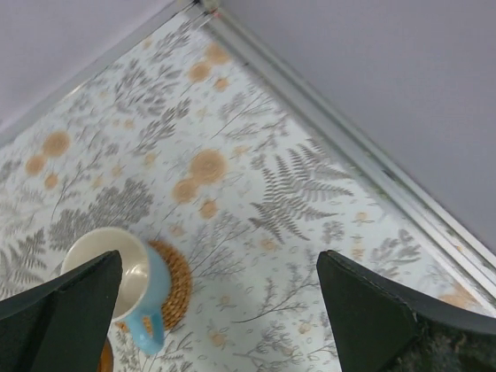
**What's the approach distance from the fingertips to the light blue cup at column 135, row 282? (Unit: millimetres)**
109 mm.

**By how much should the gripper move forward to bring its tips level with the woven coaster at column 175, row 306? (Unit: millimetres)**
89 mm.

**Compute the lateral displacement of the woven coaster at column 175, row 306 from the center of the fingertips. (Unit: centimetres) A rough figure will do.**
Left by 5 cm.

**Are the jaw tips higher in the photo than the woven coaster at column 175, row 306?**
Yes.

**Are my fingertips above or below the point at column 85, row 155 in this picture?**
Below.

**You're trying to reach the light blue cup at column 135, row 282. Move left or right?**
Left.

